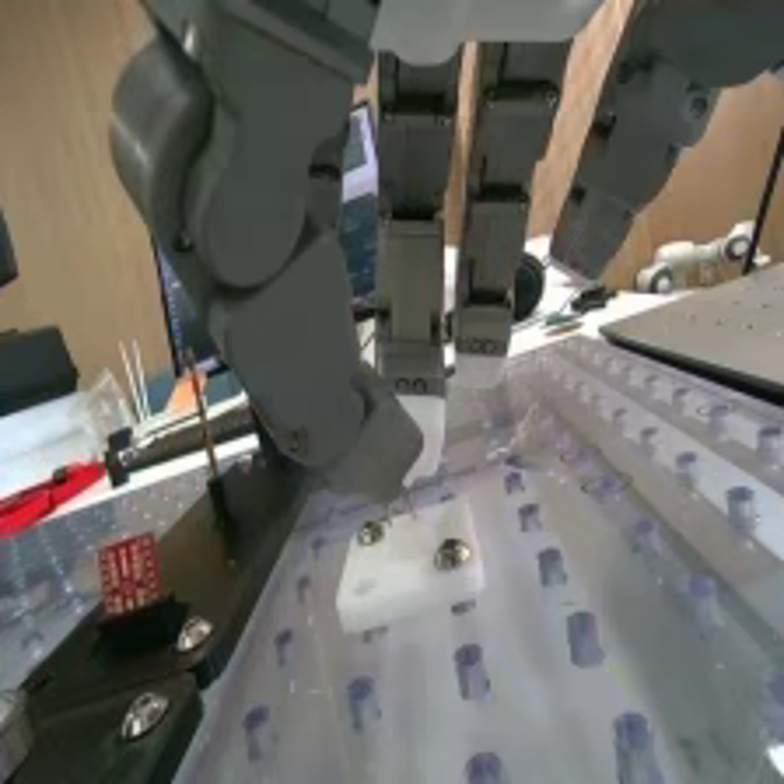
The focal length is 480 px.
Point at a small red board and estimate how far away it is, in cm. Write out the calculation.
Location: (127, 568)
Endpoints: (103, 580), (158, 569)
Size in pixels = √((158 − 103)² + (580 − 569)²) = 56 px
True size ≈ 1.8 cm
Depth = focal length × true size ÷ size in pixels = 480 × 1.8 ÷ 56 = 15.4 cm
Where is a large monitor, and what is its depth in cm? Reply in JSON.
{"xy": [362, 166], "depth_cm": 95.6}
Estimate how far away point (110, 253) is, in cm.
277.3
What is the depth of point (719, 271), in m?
2.400
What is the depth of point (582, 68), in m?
2.335
